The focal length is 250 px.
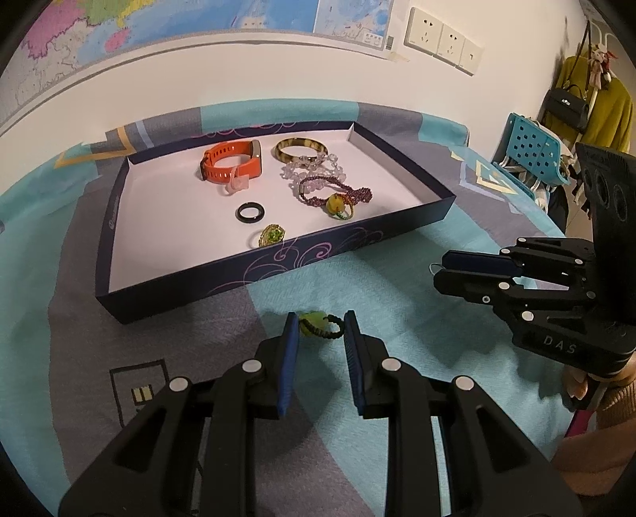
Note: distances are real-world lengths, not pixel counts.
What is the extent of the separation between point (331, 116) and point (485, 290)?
34.2 centimetres

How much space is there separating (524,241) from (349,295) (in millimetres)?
146

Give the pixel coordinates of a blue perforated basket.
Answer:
[533,153]

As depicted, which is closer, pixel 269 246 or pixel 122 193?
pixel 269 246

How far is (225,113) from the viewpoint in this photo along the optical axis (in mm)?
275

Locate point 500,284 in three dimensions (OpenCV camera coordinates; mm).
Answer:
(105, 16, 113)

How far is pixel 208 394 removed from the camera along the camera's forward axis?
6.7 cm

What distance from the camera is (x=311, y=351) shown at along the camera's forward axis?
12.9 centimetres

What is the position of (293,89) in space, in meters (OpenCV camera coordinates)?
(-0.040, -0.253, 0.306)

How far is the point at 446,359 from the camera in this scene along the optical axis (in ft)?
0.436

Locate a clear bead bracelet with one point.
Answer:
[313, 169]

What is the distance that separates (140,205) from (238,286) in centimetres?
13.8

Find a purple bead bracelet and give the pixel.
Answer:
(338, 191)

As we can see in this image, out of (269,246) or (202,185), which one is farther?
(202,185)

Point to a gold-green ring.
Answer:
(271, 235)

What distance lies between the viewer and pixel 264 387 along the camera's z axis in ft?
0.238

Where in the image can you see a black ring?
(250, 211)

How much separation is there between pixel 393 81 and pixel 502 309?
434 mm

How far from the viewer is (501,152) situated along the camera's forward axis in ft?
2.179

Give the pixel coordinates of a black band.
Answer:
[318,323]

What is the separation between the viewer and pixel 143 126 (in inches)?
8.85

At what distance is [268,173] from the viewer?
0.231 m

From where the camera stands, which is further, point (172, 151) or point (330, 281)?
point (172, 151)
